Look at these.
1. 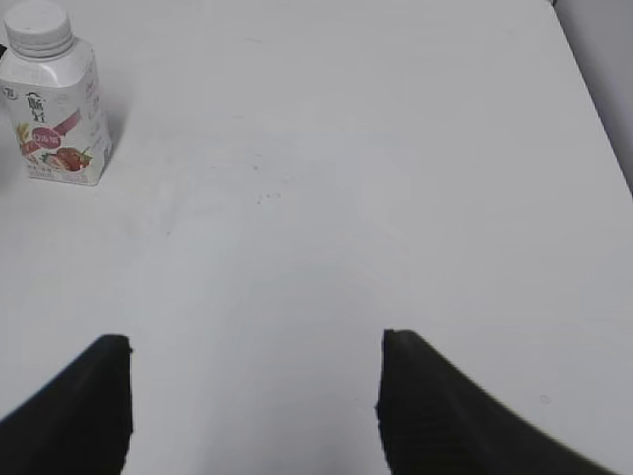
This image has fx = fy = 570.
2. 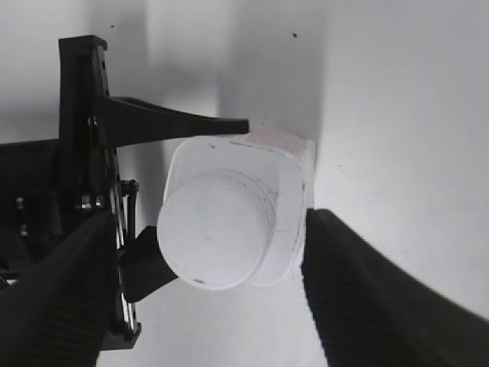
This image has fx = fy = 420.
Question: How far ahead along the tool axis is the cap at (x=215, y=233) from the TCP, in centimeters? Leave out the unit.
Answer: 1.8

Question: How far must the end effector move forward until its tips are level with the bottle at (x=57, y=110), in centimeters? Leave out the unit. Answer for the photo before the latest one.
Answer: 30.0

